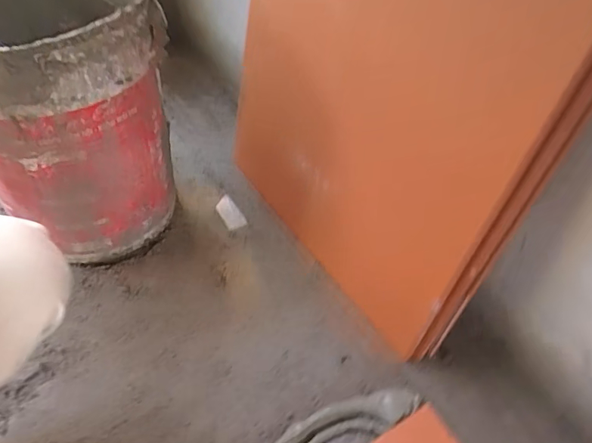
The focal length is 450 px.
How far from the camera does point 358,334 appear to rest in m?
0.614

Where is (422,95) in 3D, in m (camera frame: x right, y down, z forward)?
(0.251, -0.251, 0.907)

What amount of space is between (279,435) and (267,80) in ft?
1.976

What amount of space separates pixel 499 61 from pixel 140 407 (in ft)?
2.647

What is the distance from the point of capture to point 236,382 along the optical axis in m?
0.567

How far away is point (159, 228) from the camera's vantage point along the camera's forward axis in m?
0.735

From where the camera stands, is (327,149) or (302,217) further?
(302,217)

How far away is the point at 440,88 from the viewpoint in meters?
0.877

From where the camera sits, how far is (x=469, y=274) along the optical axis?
48.5 cm

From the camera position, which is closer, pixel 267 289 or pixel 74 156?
pixel 74 156

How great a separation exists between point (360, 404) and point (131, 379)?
286mm

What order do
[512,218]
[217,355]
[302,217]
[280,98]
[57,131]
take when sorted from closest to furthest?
[512,218], [57,131], [217,355], [280,98], [302,217]

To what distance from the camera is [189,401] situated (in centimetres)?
54.7

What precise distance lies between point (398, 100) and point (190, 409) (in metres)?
0.679

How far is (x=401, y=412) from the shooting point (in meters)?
0.533

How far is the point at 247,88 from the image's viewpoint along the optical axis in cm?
86.8

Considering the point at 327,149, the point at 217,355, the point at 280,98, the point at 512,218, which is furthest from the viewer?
the point at 327,149

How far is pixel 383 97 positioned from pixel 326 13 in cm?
27.9

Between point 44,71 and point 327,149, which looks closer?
point 44,71

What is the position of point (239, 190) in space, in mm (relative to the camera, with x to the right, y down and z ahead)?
(-103, -57, 817)

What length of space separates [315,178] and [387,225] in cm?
28.6

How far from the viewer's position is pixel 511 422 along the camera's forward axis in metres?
0.564

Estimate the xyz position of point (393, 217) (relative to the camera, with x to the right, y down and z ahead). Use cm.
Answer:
(26.4, -1.1, 122.7)
